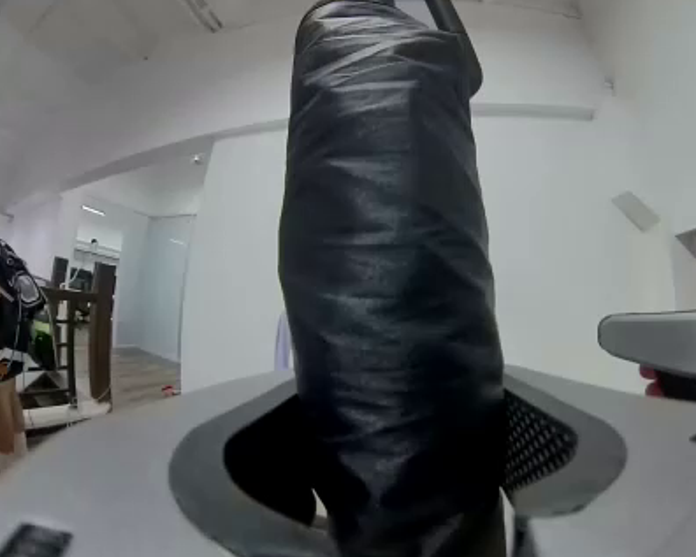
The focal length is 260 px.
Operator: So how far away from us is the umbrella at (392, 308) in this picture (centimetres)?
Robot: 6.8 cm
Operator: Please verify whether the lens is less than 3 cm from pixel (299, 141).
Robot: no
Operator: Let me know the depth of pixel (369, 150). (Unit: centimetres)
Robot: 6.9 cm
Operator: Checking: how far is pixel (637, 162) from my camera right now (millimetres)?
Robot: 704 mm
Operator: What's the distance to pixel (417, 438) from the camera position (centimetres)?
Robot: 7.0 cm
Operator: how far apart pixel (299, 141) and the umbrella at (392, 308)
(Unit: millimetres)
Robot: 60 mm
